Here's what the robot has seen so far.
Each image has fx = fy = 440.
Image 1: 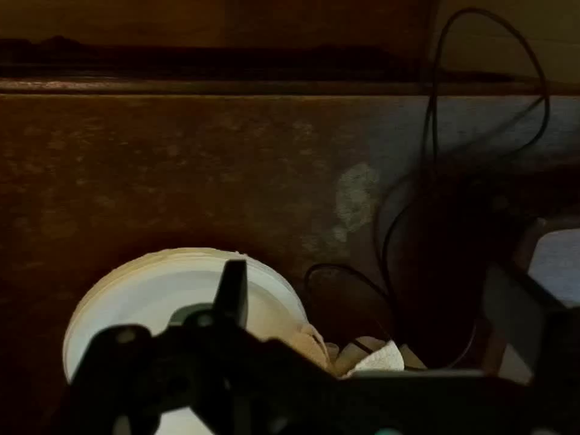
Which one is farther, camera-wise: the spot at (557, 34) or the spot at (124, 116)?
the spot at (557, 34)

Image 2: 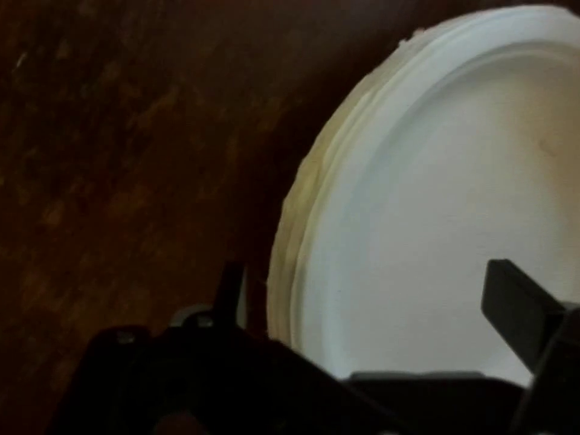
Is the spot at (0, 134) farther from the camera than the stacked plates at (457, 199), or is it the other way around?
the stacked plates at (457, 199)

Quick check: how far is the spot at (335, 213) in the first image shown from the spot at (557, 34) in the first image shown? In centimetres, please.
46.8 cm

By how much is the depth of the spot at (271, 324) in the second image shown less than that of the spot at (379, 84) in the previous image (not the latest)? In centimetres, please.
23.5 cm

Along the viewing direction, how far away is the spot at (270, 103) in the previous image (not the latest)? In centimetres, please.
41.2 cm

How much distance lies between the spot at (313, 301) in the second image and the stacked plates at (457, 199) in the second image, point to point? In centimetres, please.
10.6 cm

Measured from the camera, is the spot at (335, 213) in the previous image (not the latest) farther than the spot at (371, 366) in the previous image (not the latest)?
yes

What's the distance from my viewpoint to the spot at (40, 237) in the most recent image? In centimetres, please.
16.7 cm

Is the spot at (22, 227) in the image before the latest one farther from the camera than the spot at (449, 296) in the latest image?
yes

